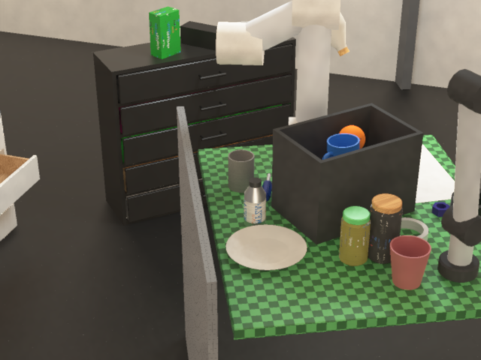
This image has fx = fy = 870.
The bottle at 255,203, length end to end, in metres? Return JSON.
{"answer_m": 0.12}
What distance is the bottle at 255,203 from the camera at, in metres? Return JSON.
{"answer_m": 2.10}
Edge to edge, how wide is the bottle at 255,203, in metres? Return JSON.
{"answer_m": 0.05}
